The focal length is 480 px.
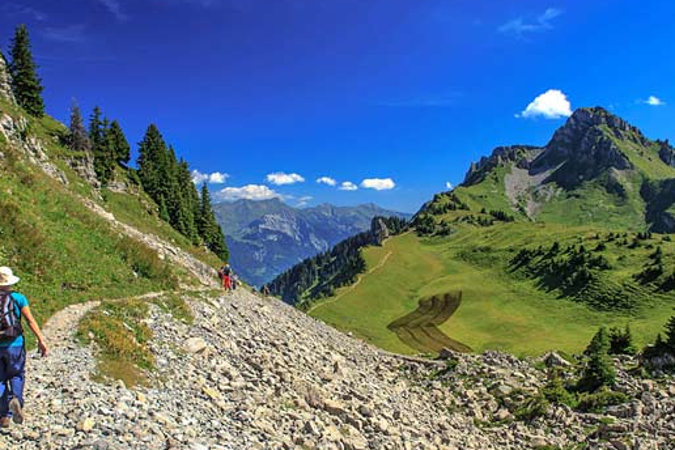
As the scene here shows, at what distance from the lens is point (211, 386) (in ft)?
61.9

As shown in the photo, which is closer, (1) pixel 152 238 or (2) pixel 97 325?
(2) pixel 97 325

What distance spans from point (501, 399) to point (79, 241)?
30.7 metres

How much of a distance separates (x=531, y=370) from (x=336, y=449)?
2674 cm

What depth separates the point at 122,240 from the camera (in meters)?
39.5

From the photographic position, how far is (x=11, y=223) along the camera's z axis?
88.5 feet

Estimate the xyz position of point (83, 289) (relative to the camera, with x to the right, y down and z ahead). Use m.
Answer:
(-14.23, 3.70, 27.88)

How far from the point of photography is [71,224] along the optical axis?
118 feet

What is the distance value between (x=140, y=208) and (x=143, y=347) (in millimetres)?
62723

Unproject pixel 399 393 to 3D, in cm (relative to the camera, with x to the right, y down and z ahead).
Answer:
(410, 1096, 3077)

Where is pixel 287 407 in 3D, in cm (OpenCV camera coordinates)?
(-197, 732, 1917)

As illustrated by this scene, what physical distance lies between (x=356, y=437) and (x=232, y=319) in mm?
14246

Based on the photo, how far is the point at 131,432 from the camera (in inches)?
505

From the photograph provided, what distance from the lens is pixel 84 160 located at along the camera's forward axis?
75.5m

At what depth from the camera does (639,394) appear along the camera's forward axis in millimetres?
29742

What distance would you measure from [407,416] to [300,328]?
16.7m

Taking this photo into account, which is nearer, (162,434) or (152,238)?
(162,434)

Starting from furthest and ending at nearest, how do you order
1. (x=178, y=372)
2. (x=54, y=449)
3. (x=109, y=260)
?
(x=109, y=260), (x=178, y=372), (x=54, y=449)

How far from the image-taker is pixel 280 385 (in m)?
21.3

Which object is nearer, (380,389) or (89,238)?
(380,389)

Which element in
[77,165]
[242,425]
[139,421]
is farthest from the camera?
[77,165]

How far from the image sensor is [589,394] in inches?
1203

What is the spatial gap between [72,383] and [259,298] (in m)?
34.2
